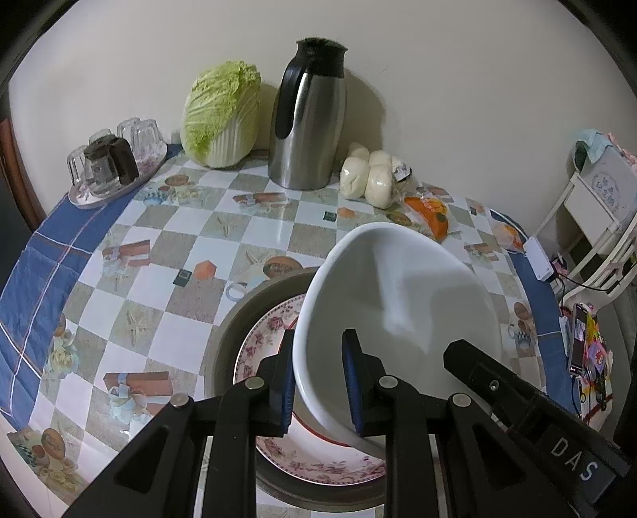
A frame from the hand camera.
[request] Where along the depth axis is pixel x=151, y=228, counting from the camera in centimeters? Answer in a sentence.
[reply] It's about 31.9 cm away.
[request] Is pixel x=231, y=137 located more distant from the camera compared to pixel x=116, y=239?
[reply] Yes
[request] What's the camera depth reading for pixel x=478, y=113 in centimeters? Tell me briefly.
[reply] Close to 36.9 cm.
[request] Is pixel x=168, y=395 located more distant from the camera compared to pixel x=476, y=163?
[reply] No
[request] What distance separates pixel x=124, y=165 from the camera in centimeters? Tell me briefly.
[reply] About 32.6 cm.
[request] Give an estimate of the distance between pixel x=116, y=239 and pixel x=151, y=228. Measure in centimeters. Tell me briefly.
[reply] Around 7.0 cm, point to point.
